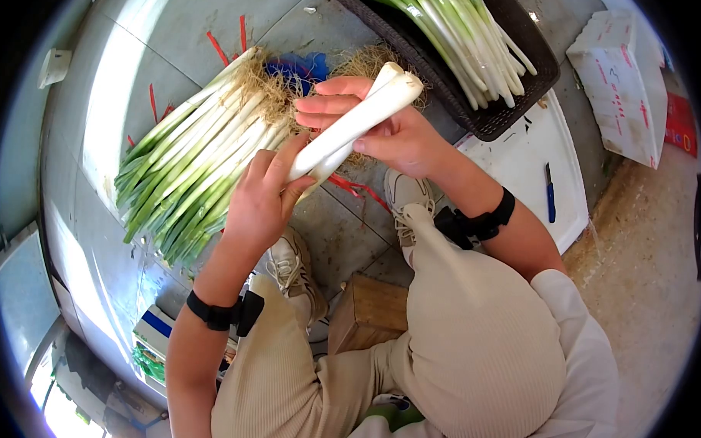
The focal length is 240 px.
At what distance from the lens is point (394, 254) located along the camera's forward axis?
62.6 cm

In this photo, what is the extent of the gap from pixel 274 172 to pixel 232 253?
10.9 centimetres

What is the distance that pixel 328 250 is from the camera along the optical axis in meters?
0.623

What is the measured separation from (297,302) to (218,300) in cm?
25.5

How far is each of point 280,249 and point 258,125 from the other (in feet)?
0.992

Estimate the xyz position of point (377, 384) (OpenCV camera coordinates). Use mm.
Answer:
(50, 302, 354)

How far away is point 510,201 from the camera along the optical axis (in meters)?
0.246

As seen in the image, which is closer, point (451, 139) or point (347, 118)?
point (347, 118)

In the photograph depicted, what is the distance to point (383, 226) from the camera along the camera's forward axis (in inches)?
23.49

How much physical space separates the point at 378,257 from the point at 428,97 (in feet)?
1.386

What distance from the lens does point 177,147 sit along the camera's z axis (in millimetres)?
430

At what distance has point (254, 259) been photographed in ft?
0.895

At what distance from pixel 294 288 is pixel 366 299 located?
17.9 cm

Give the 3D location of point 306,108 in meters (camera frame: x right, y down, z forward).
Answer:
(-0.043, -0.107, 0.209)

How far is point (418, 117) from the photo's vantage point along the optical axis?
0.209m

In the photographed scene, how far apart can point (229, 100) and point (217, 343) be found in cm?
43.0

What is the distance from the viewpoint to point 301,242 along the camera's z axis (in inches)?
23.16

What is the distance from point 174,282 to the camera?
2.174 ft

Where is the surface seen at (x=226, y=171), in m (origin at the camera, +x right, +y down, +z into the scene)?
(-0.283, -0.111, 0.481)
